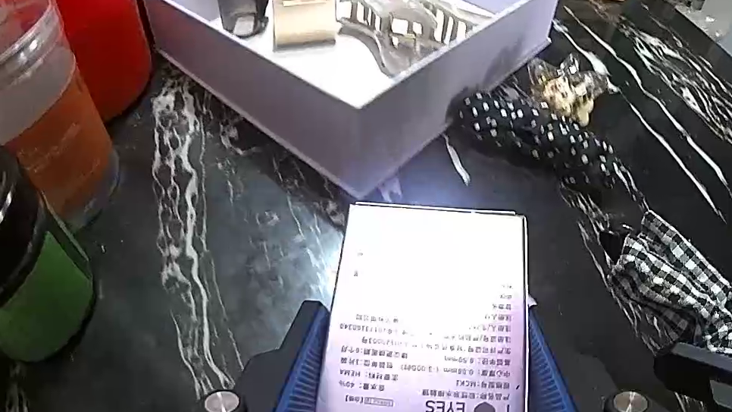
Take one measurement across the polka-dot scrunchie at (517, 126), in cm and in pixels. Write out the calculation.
Actual span ~ 3.1 cm
Edges: (532, 162), (556, 113)
Apparent span = sqrt((556 - 532)**2 + (162 - 113)**2) = 55 px
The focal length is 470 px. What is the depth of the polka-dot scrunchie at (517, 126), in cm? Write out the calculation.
Depth = focal length * actual span / apparent span = 470 * 3.1 / 55 = 26.5 cm
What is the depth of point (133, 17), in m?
0.246
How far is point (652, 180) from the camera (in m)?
0.267
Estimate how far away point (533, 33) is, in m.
0.318
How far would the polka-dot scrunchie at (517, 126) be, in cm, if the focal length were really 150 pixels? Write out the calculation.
Depth = focal length * actual span / apparent span = 150 * 3.1 / 55 = 8.5 cm
